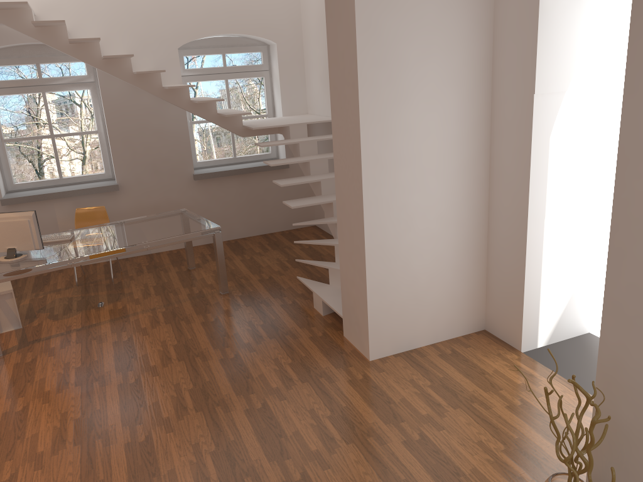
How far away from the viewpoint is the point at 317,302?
538cm

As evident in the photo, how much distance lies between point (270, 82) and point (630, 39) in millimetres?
6449

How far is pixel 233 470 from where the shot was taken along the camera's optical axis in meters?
3.32

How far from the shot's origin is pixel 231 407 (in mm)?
3955

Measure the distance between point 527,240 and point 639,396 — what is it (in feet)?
7.11

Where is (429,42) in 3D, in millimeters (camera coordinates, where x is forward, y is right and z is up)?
(3930, 764, 1403)

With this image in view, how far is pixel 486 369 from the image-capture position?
13.8 ft

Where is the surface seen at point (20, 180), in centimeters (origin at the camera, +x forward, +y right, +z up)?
(856, -463, 93)

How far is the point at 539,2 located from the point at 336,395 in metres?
3.01

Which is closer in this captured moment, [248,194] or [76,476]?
[76,476]

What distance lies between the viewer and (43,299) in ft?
20.3

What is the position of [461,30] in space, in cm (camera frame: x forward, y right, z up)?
(400, 101, 151)

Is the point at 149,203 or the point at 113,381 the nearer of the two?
the point at 113,381

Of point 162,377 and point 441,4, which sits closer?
point 441,4

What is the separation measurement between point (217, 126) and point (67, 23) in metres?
3.30

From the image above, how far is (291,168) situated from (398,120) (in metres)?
4.10

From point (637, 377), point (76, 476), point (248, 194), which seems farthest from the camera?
point (248, 194)

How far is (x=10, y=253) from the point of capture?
16.9 ft

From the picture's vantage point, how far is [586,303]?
4579mm

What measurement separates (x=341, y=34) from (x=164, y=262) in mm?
4217

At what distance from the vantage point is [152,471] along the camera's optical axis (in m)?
3.36

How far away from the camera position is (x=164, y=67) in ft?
22.9

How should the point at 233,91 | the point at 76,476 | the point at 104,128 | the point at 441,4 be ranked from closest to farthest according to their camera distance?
the point at 76,476, the point at 441,4, the point at 104,128, the point at 233,91
